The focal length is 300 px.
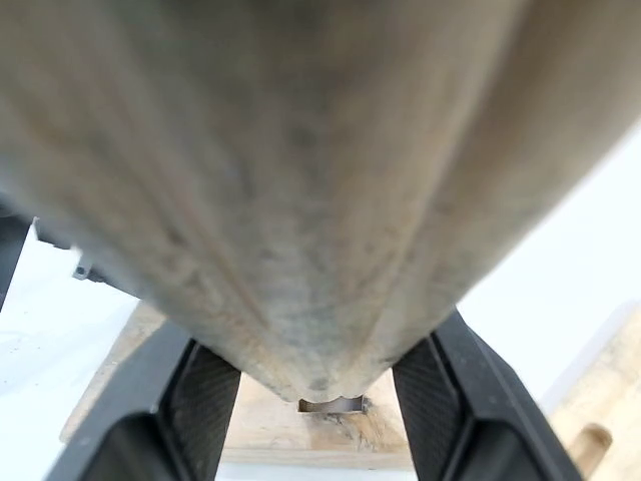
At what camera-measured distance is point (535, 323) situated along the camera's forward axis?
18.1cm

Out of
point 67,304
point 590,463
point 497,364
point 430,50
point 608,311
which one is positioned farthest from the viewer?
point 67,304

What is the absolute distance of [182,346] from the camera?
64 millimetres

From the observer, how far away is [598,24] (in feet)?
0.104

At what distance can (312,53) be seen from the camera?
3.2cm

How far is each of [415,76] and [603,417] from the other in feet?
0.556

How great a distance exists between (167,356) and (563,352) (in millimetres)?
197

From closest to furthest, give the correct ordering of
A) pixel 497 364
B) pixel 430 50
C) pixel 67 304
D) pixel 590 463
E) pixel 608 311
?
pixel 430 50 → pixel 497 364 → pixel 590 463 → pixel 608 311 → pixel 67 304

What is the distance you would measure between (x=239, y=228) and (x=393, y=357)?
0.166ft

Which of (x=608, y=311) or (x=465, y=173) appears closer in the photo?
(x=465, y=173)

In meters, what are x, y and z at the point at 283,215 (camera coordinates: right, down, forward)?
(-0.005, -0.006, 0.043)

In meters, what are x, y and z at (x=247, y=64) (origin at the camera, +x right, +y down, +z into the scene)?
(-0.007, -0.020, 0.031)

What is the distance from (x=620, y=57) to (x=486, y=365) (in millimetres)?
52

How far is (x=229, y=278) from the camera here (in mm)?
53

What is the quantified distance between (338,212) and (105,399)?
5.5 centimetres

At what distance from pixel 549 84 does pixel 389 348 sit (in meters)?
0.055

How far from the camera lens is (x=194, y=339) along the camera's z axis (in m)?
0.065

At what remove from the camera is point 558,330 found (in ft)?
0.571

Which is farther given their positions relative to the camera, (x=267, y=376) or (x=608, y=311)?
(x=608, y=311)

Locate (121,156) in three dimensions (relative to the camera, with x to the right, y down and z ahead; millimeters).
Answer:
(-25, -13, 39)

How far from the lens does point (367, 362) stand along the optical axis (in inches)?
2.88

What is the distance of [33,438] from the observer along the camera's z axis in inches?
9.00

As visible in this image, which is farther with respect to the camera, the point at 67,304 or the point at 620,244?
the point at 67,304
